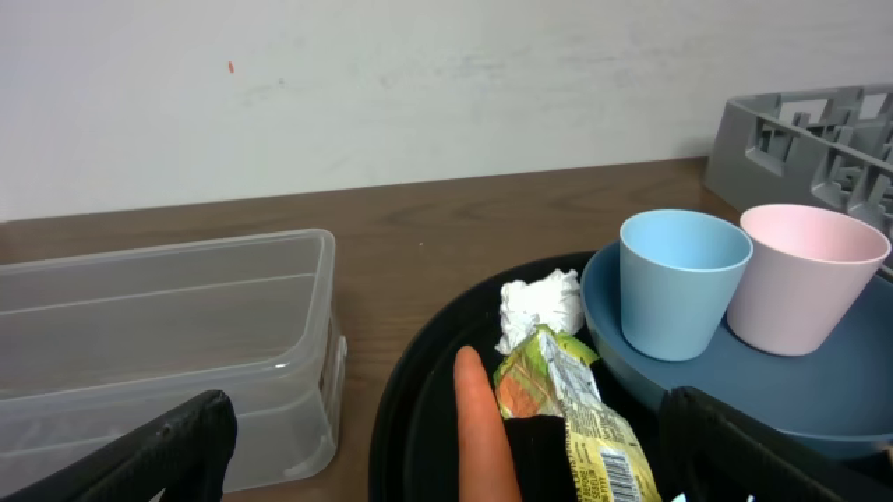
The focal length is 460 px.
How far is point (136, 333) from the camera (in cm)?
33.4
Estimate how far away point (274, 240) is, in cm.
30.5
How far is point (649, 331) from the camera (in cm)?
29.7
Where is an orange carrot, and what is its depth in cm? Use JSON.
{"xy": [484, 472], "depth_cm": 22.5}
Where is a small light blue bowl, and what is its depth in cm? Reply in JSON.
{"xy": [687, 251], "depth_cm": 31.2}
